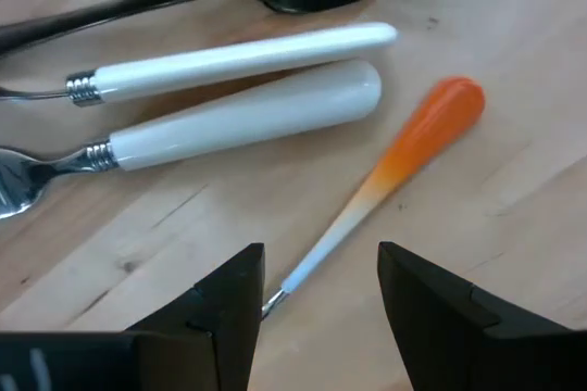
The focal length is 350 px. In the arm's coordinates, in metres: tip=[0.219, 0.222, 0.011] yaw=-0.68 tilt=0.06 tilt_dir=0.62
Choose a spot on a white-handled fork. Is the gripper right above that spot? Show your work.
White-handled fork: pixel (237, 121)
Where the gripper would land: (319, 234)
Gap right in the image ≈ -0.027 m
Gap up in the image ≈ 0.041 m
Image right, in the arm's axes = (cos(yaw), sin(yaw)) = (cos(-0.68), sin(-0.68)) = (0.778, -0.629)
Image up, in the arm's axes = (-sin(yaw), cos(yaw)) = (0.629, 0.778)
Move = gap right · image right + gap up · image up = -0.027 · (0.778, -0.629) + 0.041 · (0.629, 0.778) = (0.005, 0.049) m
Goal = tip + move = (0.219, 0.222) + (0.005, 0.049) = (0.224, 0.271) m
Distance to move = √(0.005² + 0.049²) = 0.049 m
Lined up (within 0.02 m)? 0.049 ≥ 0.02, so no
